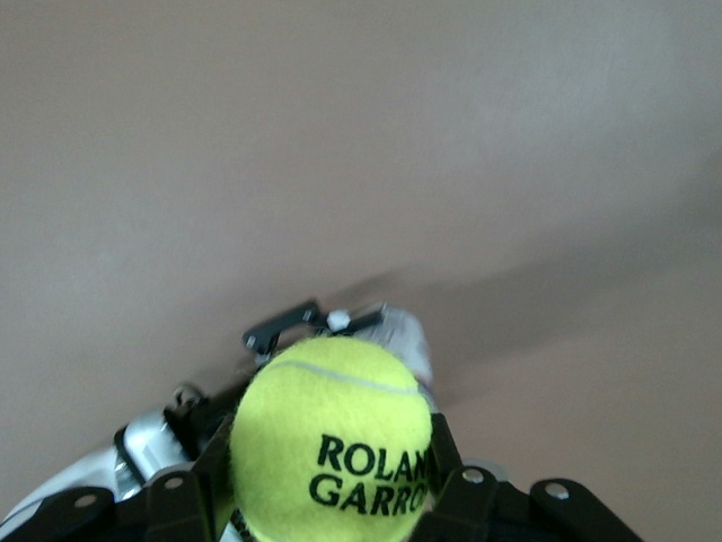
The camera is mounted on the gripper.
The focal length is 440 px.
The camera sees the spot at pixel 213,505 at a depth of 12 centimetres.
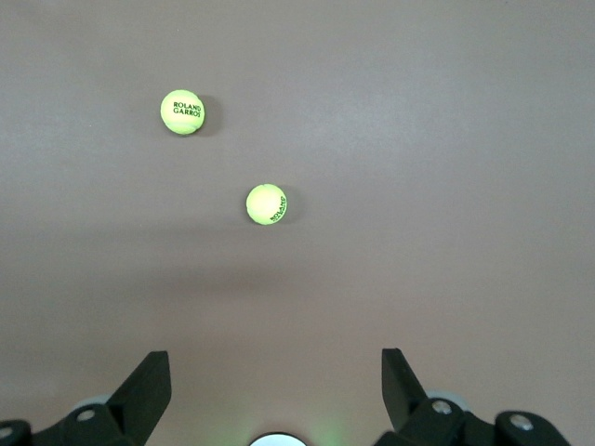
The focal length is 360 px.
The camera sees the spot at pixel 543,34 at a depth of 59 centimetres.
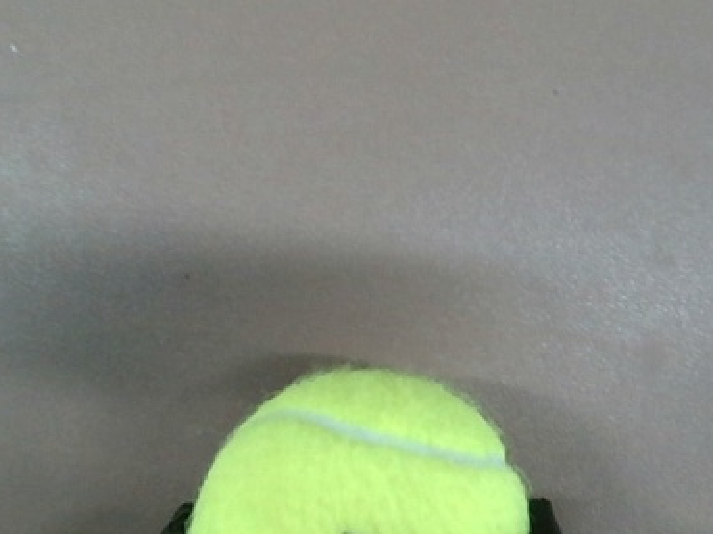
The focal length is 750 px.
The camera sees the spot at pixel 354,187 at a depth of 18 centimetres.
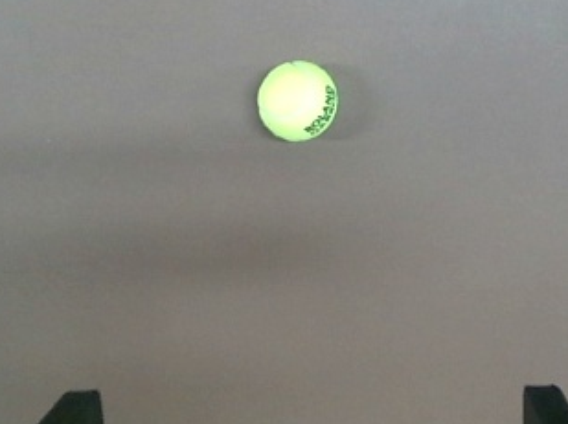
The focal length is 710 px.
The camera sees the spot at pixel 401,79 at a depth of 62 centimetres.
